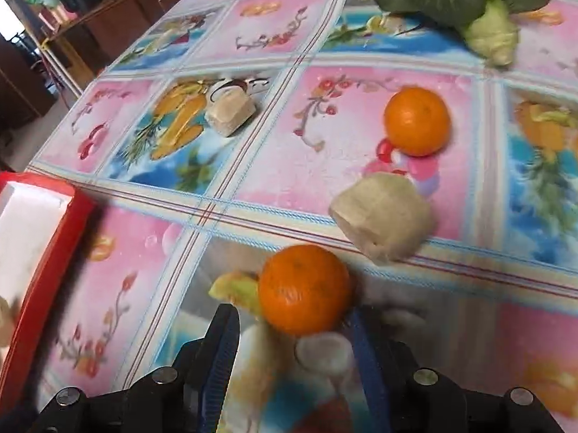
> How far should the jaws open to grab the orange seen at column 303, row 286? Report lengths in centimetres. Leave out the unit.
3.4
> What's the distance to the orange seen at column 303, row 286 from the camera position? Report lengths in centimetres. Leave out the unit.
11.3
> Tell me the distance between the orange seen at column 303, row 286 and the beige chunk seen at column 381, row 213. Report lengths in centimetres. Leave out the unit.
3.8
